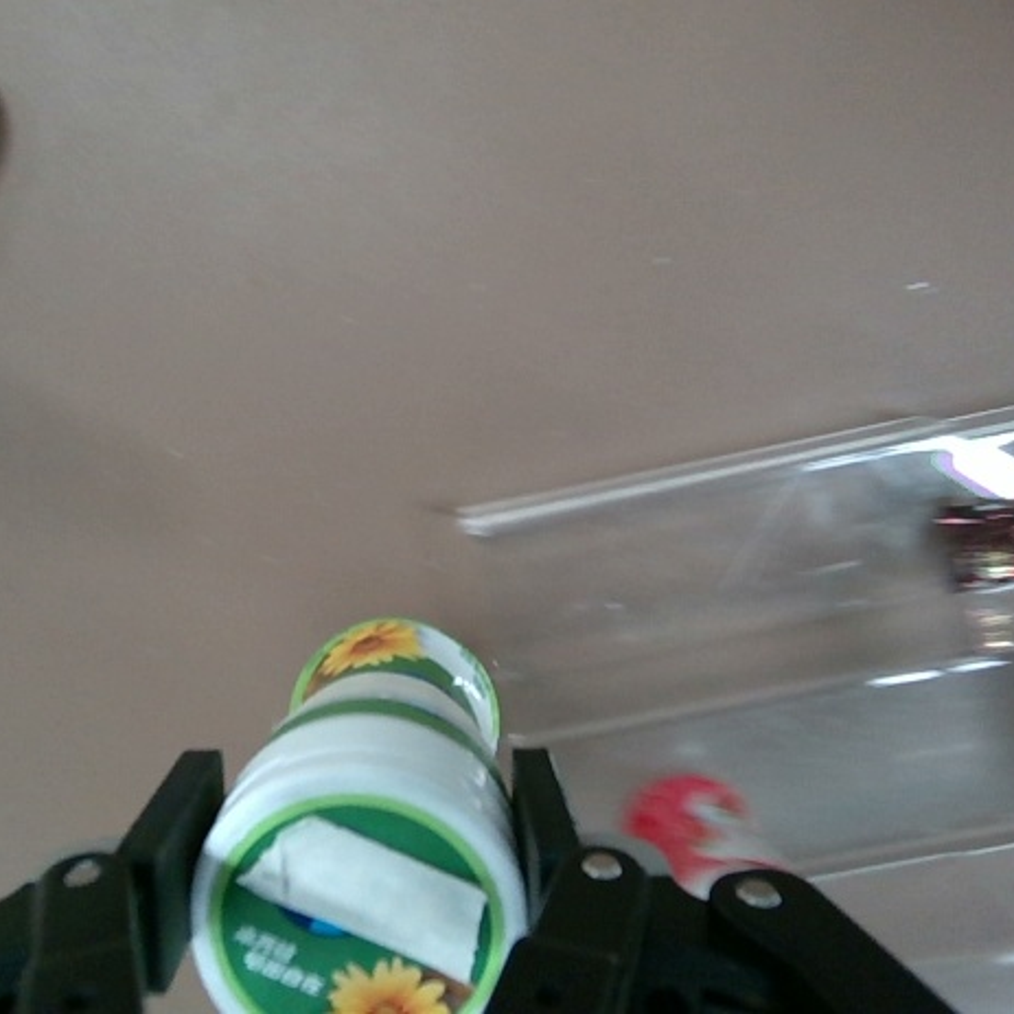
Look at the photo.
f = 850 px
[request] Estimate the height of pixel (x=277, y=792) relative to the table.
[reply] approx. 29.0 cm
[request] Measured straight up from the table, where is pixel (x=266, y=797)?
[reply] approx. 29.0 cm
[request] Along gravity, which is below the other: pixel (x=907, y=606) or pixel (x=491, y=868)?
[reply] pixel (x=907, y=606)
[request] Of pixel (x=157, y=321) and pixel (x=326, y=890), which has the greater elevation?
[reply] pixel (x=326, y=890)
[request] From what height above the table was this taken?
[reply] approx. 40.5 cm
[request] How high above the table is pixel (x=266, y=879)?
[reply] approx. 29.4 cm
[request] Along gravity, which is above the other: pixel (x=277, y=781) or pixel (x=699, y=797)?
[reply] pixel (x=277, y=781)
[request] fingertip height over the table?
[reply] approx. 26.1 cm
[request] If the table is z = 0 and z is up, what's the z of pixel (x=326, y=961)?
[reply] approx. 29.6 cm
